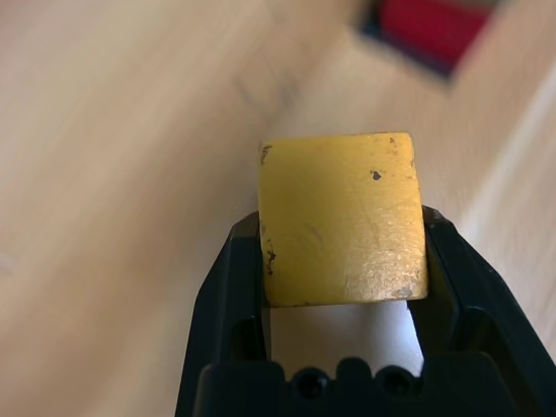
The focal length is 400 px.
The z-distance from the camera to point column 62, row 156 is 17.2 cm.
Of the pair the yellow block at column 342, row 221 and point column 28, row 235, the one farther out is point column 28, row 235.
Seen from the camera, of point column 68, row 354 and point column 314, row 198 the further one is point column 68, row 354.
Looking through the camera, point column 29, row 401 is about 15.0 cm away.
